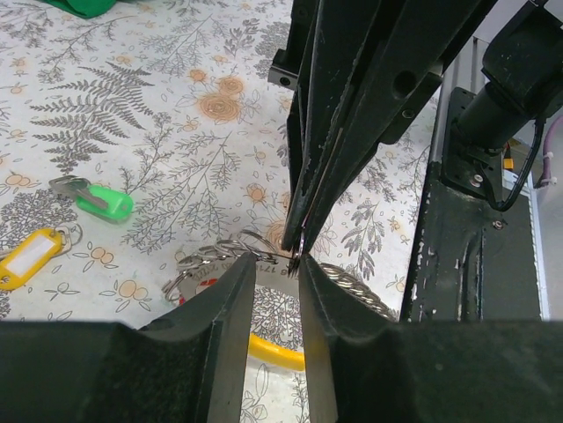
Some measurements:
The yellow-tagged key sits 0.187 meters from the gripper's fingertips.
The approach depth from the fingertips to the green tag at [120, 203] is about 0.094 meters.
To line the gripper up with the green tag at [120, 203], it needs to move 0.121 meters to the left.
